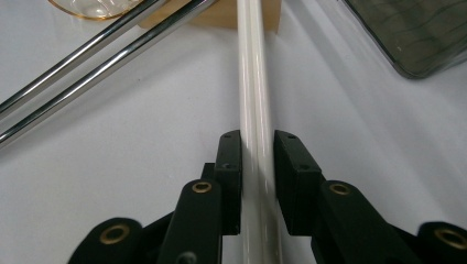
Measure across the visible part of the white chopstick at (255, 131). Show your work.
Physical size ≈ 1.2 cm
Endpoints: (242, 132), (271, 131)
Apparent size = √((271 - 242)² + (132 - 131)²) = 29 px
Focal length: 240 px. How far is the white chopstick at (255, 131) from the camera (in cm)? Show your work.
Depth = focal length × physical size / apparent size = 240 × 1.2 / 29 = 9.9 cm
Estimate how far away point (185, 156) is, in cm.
11.4
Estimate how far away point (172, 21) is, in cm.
11.6
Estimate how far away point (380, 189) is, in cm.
10.7
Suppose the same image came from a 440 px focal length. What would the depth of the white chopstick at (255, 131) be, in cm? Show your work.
Depth = focal length × physical size / apparent size = 440 × 1.2 / 29 = 18.2 cm
